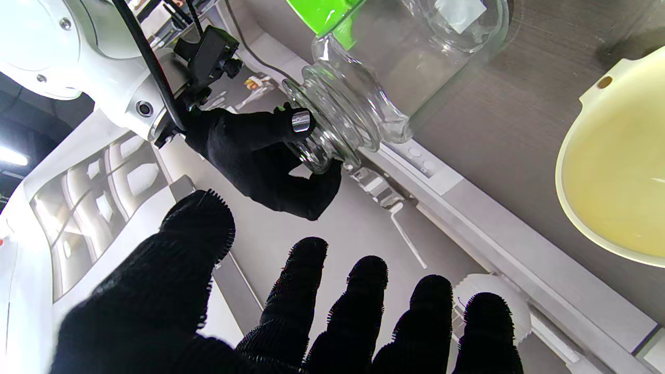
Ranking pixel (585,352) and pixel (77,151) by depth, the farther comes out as pixel (77,151).
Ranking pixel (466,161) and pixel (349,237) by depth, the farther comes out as pixel (349,237).
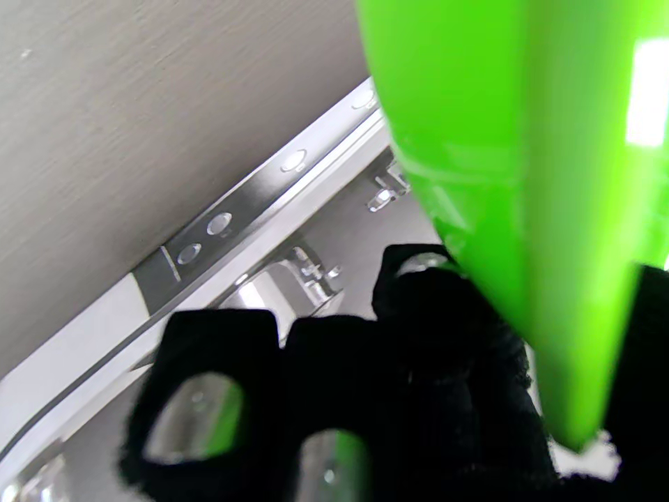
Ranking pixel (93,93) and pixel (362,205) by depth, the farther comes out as pixel (362,205).
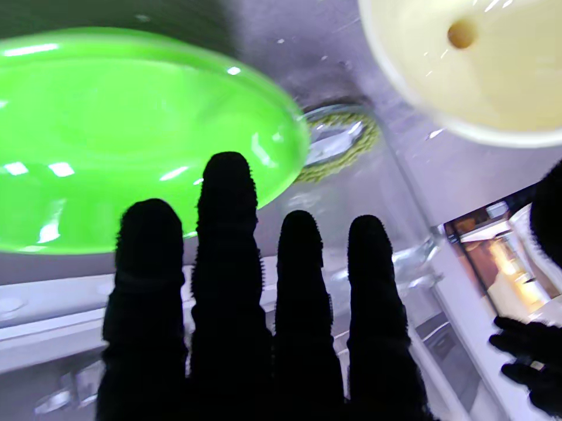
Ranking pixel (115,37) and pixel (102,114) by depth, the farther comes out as pixel (102,114).
